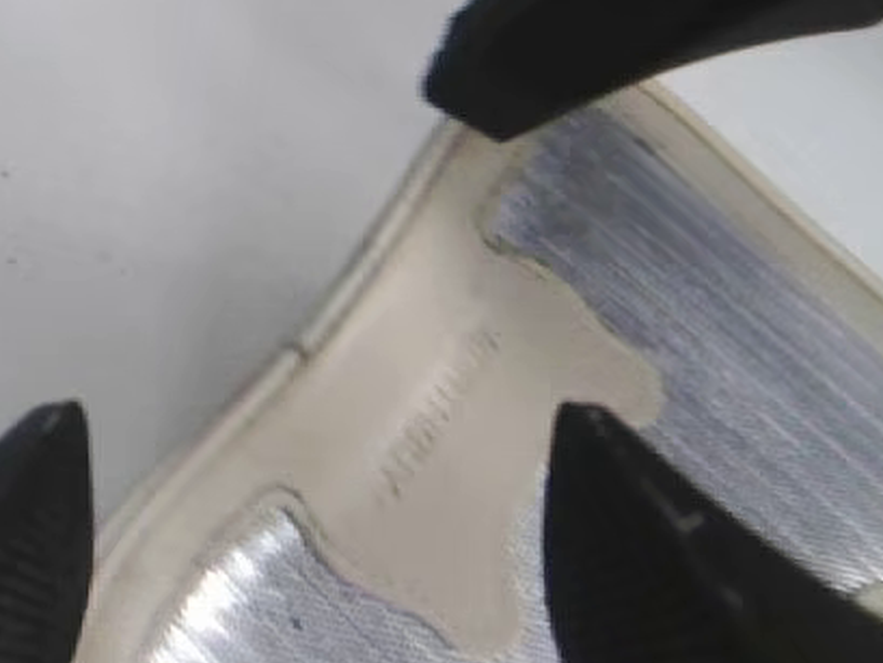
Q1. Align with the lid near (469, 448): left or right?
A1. right

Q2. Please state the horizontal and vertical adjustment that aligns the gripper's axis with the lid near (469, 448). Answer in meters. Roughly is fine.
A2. right by 0.03 metres and down by 0.04 metres

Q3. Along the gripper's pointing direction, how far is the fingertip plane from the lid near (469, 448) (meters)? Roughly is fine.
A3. 0.07 metres

